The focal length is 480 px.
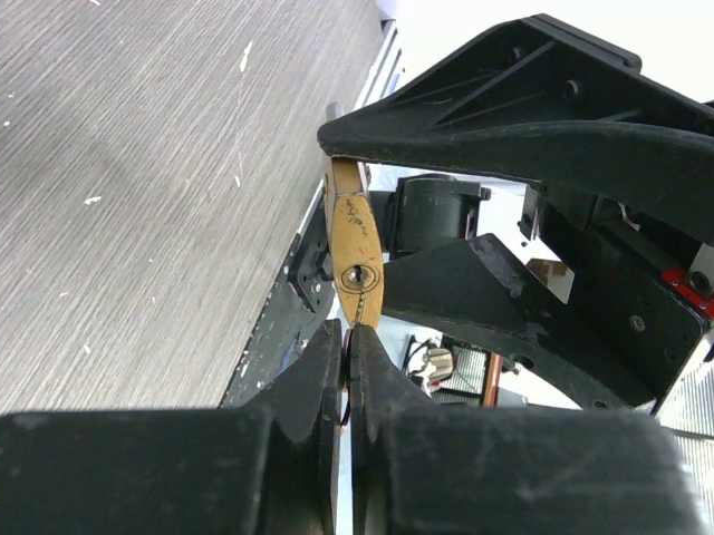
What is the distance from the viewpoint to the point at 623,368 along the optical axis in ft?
0.556

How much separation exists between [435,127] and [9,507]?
142 millimetres

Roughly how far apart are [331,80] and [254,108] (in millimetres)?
146

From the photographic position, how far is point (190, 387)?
32.3cm

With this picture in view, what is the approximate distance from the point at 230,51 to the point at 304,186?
0.476 ft

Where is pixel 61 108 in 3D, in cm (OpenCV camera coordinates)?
(-13.7, -7.4, 22.0)

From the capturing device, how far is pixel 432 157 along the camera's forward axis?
144mm

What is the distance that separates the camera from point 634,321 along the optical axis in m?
0.160

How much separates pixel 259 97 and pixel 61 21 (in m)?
0.163

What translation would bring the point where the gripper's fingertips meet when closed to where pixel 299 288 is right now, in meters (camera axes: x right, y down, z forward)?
(-0.048, 0.000, 0.296)

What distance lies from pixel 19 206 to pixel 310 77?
29.9 centimetres

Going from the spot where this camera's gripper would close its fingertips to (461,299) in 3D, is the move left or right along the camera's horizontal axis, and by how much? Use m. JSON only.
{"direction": "right", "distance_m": 0.048}

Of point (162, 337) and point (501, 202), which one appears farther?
point (501, 202)

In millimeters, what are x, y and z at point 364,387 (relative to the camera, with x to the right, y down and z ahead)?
(1, 22, 89)

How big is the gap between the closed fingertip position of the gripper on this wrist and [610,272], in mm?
93

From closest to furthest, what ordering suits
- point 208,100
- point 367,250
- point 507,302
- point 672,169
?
point 672,169 < point 367,250 < point 507,302 < point 208,100

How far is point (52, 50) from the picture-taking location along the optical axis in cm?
21.4

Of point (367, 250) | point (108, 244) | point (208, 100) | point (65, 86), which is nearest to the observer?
point (367, 250)

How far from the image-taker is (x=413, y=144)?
0.145 metres

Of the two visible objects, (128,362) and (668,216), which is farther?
(128,362)

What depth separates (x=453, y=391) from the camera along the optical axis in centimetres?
360.9

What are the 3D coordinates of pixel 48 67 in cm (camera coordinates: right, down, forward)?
(-13.8, -9.0, 21.3)

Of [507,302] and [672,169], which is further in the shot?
[507,302]

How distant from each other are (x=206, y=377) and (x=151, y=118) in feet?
0.578

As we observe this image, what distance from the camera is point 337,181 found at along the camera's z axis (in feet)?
0.493

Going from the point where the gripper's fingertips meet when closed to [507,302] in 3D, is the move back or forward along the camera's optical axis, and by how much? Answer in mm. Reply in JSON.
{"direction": "forward", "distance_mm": 45}

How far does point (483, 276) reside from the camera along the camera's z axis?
0.677ft
